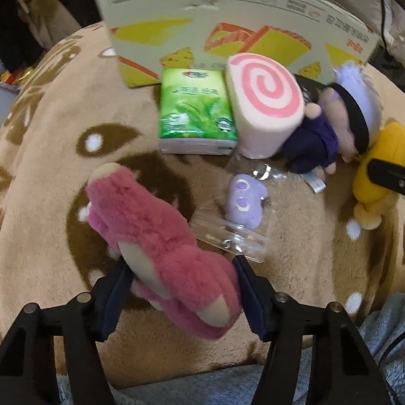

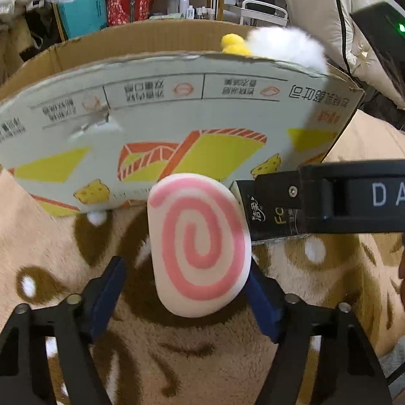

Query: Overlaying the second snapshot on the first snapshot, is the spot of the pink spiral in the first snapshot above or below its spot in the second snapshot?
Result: Above.
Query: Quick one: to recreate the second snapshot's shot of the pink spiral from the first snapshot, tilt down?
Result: No.
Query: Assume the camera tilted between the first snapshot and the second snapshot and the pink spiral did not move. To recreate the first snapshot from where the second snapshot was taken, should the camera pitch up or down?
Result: Down.
